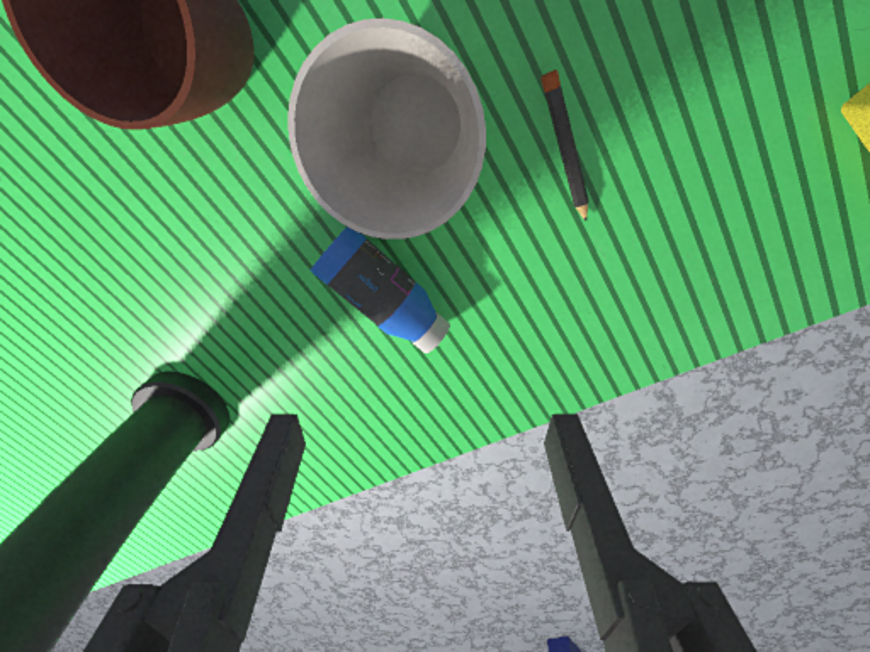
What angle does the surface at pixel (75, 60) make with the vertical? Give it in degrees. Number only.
3

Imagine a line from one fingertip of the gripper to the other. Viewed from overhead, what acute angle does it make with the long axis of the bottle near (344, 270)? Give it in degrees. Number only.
42

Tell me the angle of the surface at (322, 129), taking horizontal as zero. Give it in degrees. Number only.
81

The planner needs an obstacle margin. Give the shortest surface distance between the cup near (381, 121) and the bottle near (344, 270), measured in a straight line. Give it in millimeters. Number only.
40

